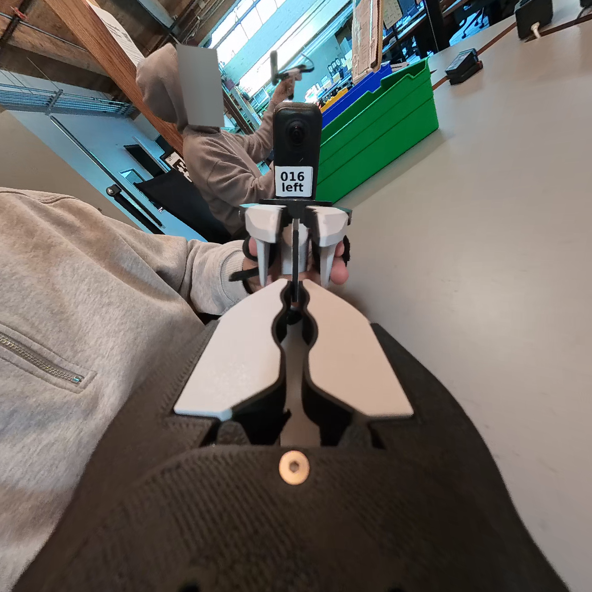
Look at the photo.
In this picture, how far from the camera is the point at (37, 107)? 322.6 cm
How much more depth does the point at (63, 138) have than the point at (223, 270)? 302.5 cm
Find the distance between the point at (354, 122) and the camera. 41.1 cm
how far the point at (37, 107) from the point at (223, 270) 497.3 cm
What's the z-distance of the point at (145, 10) from the camera? 400.9 cm
The point at (430, 348) or the point at (272, 304): which one is nearer the camera? the point at (272, 304)
